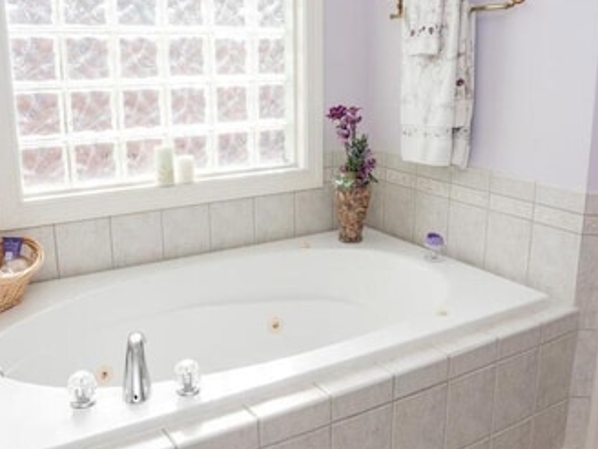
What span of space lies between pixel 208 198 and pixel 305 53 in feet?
2.41

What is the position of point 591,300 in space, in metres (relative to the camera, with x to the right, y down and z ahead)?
(0.97, 0.25, 2.10)

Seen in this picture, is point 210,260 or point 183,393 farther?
point 210,260

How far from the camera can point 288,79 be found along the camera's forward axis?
8.95ft

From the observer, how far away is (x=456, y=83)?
2285 millimetres

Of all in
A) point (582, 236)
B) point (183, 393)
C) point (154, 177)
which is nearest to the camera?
point (183, 393)

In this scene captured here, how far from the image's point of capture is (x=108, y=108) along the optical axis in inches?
92.9

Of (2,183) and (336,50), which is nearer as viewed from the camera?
(2,183)

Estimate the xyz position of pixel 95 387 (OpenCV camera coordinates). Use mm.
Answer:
(-487, 389, 1521)

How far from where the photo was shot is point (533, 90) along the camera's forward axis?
2.12 metres

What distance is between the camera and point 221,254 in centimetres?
258

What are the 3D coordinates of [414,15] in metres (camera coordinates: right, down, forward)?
(0.44, -0.79, 2.36)

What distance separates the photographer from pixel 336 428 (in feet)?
5.36

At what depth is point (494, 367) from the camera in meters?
1.93

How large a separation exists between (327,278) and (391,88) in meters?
0.87

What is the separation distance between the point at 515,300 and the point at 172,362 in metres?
1.24

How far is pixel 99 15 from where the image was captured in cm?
226

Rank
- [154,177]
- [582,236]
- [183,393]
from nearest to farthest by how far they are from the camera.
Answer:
[183,393] → [582,236] → [154,177]

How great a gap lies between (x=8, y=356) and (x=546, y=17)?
199cm

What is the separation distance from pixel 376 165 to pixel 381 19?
2.10 feet

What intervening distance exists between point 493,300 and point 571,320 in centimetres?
27

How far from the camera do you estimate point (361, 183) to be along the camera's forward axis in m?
2.68
